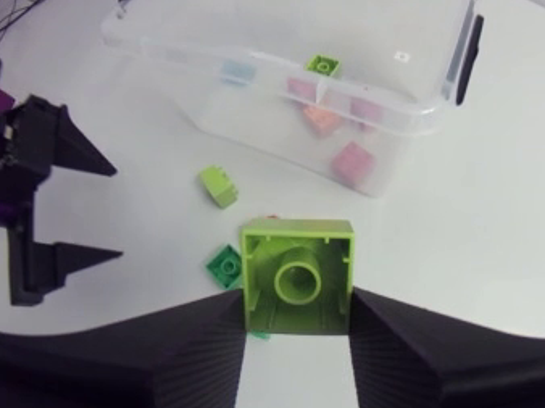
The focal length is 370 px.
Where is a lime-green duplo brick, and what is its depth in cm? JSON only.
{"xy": [295, 250], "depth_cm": 10.1}
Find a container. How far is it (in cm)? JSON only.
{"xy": [303, 28], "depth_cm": 38.2}
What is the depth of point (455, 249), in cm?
32.5
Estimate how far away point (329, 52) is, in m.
0.397
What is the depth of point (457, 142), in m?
0.368
